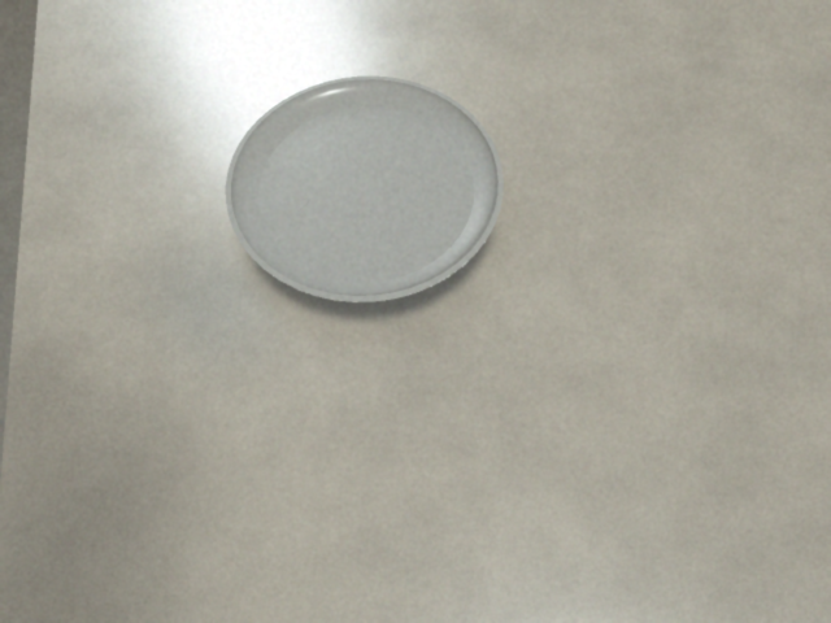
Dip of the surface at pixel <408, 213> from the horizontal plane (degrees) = 0
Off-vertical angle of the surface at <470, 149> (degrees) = 66
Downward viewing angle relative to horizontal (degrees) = 66
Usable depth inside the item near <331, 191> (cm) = 1.1
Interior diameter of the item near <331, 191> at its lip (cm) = 17.9
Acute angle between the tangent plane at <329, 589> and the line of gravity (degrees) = 90
